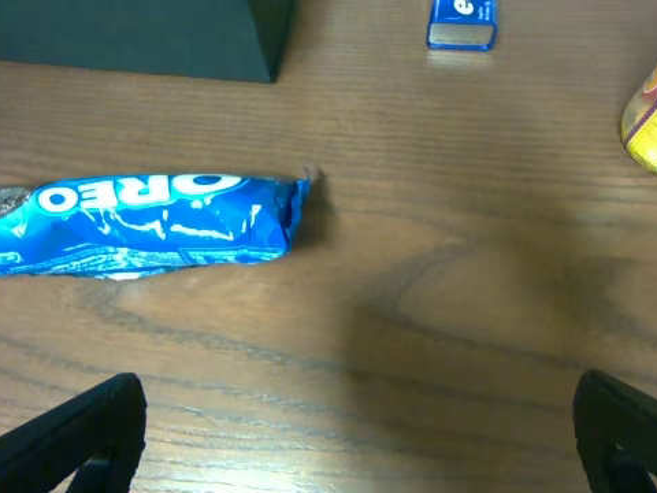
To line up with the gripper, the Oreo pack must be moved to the right in this image.
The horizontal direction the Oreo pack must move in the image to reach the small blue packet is right.
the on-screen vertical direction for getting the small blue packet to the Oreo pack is down
